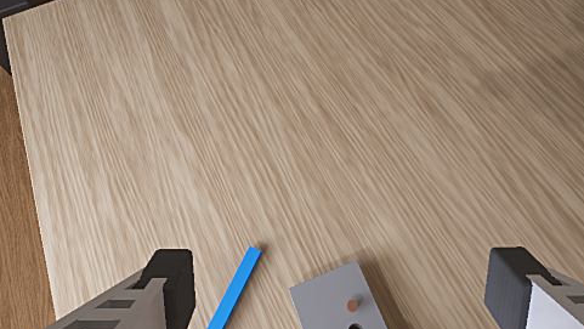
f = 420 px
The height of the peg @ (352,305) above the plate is 0.9 cm.
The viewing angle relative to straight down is 26°.
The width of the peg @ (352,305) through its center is 0.9 cm.
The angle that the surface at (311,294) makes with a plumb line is 90°.
